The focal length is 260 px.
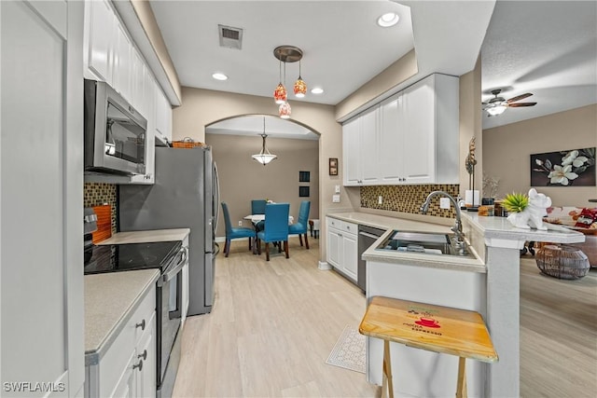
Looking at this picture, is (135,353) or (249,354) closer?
(135,353)

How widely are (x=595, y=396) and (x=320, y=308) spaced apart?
204 centimetres

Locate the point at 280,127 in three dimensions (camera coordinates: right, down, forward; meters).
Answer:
(-0.44, -1.75, 6.40)

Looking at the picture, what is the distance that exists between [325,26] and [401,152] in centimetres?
159

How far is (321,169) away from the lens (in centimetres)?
430

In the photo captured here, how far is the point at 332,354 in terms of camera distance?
205cm

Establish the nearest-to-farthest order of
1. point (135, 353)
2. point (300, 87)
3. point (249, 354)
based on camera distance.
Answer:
1. point (135, 353)
2. point (249, 354)
3. point (300, 87)

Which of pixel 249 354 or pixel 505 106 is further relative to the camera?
pixel 505 106

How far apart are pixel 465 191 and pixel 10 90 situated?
9.87 ft

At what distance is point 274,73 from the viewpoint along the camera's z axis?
3.14 m

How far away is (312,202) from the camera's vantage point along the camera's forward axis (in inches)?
298

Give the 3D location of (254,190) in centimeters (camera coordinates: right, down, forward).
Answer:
(-116, -22, 687)

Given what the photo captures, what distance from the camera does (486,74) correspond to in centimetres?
318

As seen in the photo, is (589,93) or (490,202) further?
(589,93)

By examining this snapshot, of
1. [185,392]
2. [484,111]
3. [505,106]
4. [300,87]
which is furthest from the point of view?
[484,111]

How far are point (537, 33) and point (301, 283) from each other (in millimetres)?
3580

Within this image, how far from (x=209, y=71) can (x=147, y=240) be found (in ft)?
6.83

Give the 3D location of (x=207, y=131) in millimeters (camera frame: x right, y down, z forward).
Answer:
(-2249, -1661, 6484)

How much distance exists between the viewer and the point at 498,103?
396 cm

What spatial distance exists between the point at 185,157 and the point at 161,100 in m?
0.83

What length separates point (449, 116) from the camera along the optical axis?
8.78ft

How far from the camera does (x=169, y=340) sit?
1.63m

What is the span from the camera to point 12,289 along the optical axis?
1.34 ft
